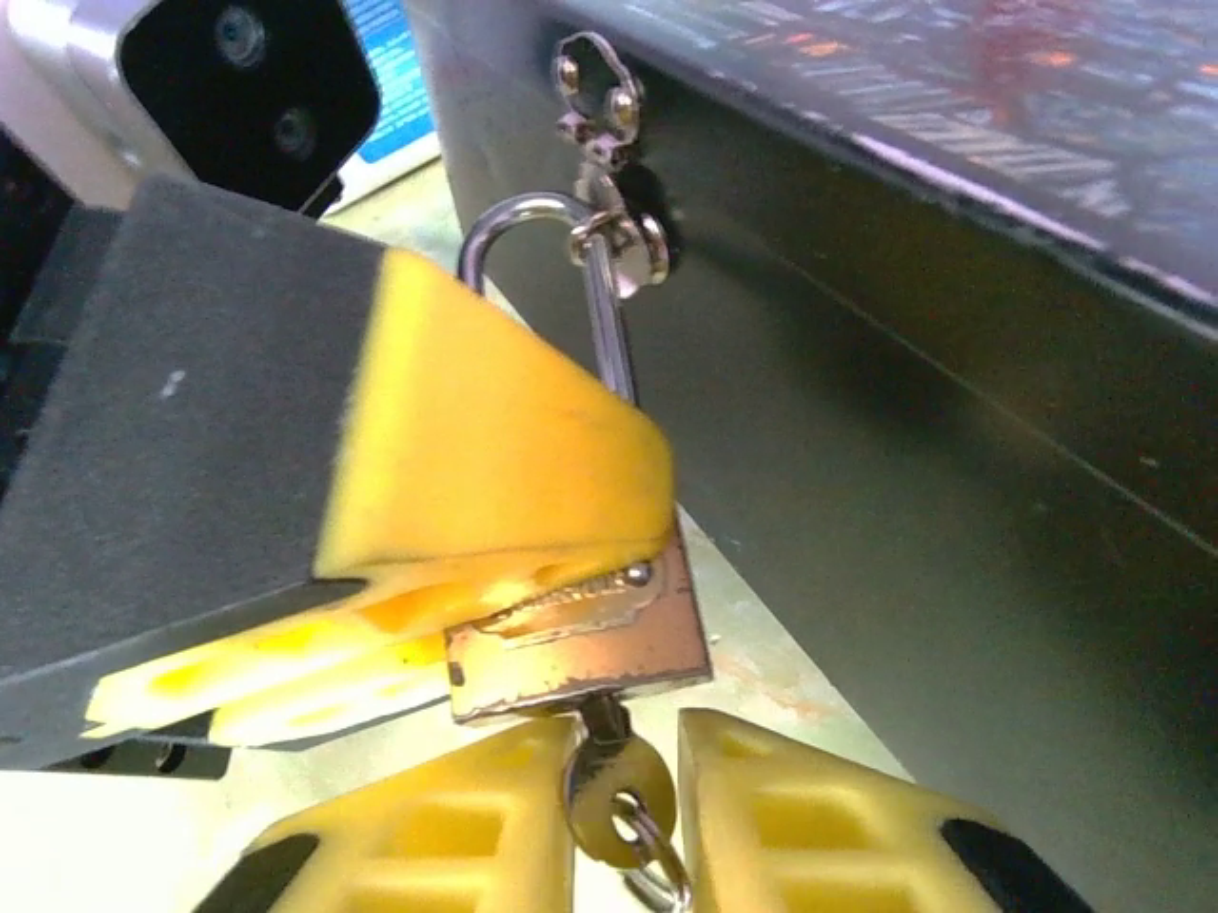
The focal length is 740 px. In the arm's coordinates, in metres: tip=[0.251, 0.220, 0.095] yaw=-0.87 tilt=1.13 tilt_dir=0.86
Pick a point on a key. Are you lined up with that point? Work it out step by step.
Key: at (613, 790)
Spot straight below the gripper: (628, 748)
Error right in the image ≈ 0.001 m
Error up in the image ≈ -0.006 m
Image right, in the arm's axes = (cos(yaw), sin(yaw)) = (cos(-0.87), sin(-0.87)) = (0.645, -0.764)
Image up, in the arm's axes = (-sin(yaw), cos(yaw)) = (0.764, 0.645)
Move = error right × image right + error up × image up = 0.001 × (0.645, -0.764) + (-0.006) × (0.764, 0.645) = (-0.004, -0.005) m
Goal = tip + move = (0.251, 0.220) + (-0.004, -0.005) = (0.247, 0.215) m
Distance to move = √((-0.004)² + (-0.005)²) = 0.006 m
Lined up (within 0.02 m)? 0.006 < 0.02, so yes
